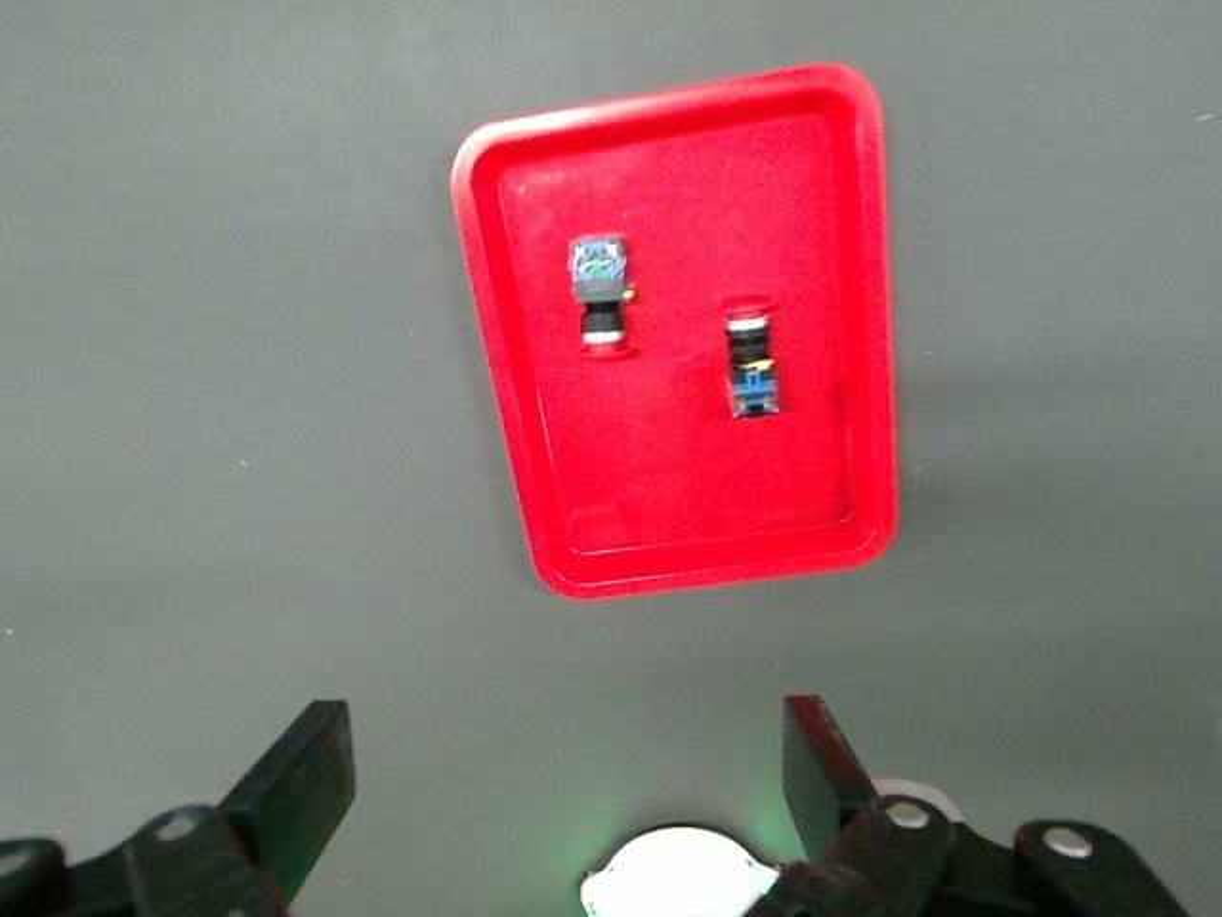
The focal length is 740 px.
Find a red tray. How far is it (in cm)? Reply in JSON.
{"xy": [736, 186], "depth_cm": 47.9}
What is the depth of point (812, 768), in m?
0.127
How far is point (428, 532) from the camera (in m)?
0.573
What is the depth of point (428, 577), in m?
0.587
